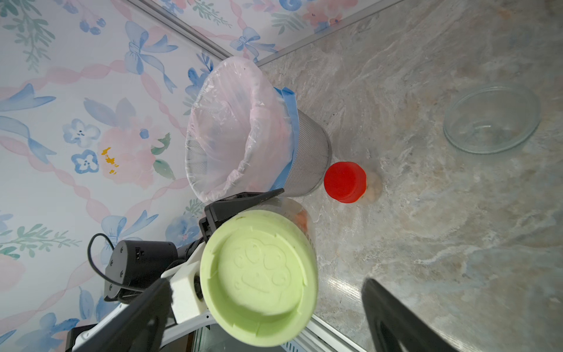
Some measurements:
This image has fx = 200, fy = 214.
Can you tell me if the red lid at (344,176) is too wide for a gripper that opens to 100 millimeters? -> No.
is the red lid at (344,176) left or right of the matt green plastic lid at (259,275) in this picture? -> Right.
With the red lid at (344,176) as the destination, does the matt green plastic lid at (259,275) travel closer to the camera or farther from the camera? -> Farther.
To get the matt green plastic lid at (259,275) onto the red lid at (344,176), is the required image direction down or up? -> Up.
